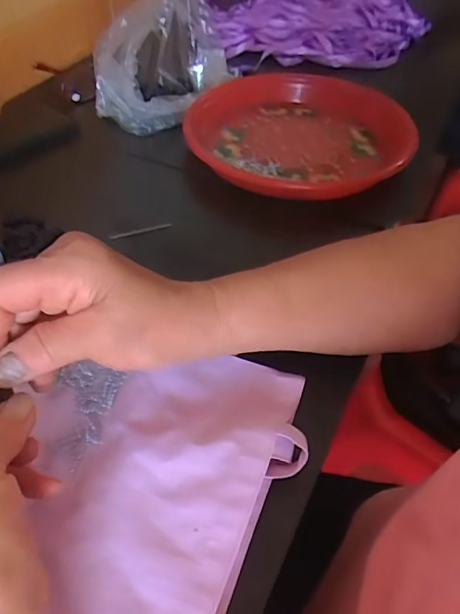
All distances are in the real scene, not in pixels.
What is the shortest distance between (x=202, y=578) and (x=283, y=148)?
0.443 metres

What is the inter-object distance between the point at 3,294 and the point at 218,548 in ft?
0.541

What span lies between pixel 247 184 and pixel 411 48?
0.486 meters

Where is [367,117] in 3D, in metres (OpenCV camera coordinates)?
(0.154, -0.212, 0.578)

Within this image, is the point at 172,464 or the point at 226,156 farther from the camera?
the point at 226,156

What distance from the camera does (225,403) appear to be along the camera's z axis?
0.309m

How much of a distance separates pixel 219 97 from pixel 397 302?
35.0 centimetres

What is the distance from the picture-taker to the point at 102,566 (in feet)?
0.745

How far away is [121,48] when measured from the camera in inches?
20.75

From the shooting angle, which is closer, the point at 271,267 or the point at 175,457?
the point at 175,457

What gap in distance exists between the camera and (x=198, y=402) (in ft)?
1.017

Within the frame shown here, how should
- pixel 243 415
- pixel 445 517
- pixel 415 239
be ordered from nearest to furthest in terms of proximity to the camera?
1. pixel 445 517
2. pixel 243 415
3. pixel 415 239

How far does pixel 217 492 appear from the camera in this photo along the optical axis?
25.7 cm

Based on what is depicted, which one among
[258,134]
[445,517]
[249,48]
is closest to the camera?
[445,517]

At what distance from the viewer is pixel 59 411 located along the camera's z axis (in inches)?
12.18

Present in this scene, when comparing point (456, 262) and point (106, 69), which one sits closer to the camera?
point (456, 262)

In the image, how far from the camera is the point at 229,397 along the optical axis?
0.313m

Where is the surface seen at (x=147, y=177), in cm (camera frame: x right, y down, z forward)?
(-9.2, -14.1, 53.8)

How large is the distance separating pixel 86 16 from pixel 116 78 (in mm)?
250

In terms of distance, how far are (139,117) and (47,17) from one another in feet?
0.937

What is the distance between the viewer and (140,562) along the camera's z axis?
231 millimetres

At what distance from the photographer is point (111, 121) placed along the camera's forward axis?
56.7 cm

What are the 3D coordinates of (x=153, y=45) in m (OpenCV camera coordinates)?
(-0.087, -0.288, 0.556)
